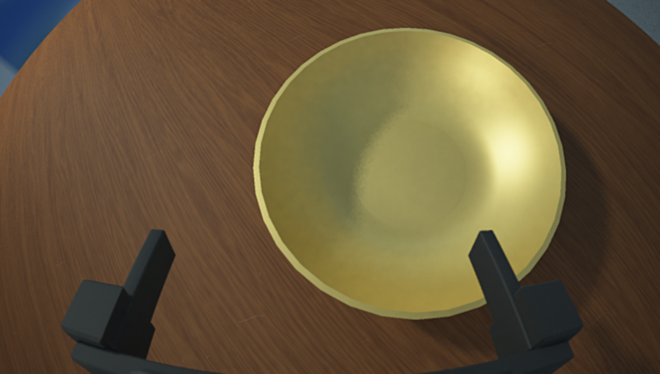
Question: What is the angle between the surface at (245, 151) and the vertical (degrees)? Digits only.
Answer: 90

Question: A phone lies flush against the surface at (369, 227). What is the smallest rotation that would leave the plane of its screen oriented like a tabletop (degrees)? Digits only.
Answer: 5

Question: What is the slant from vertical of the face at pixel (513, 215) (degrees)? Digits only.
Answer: 44

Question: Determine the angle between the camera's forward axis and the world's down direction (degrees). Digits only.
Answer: 22

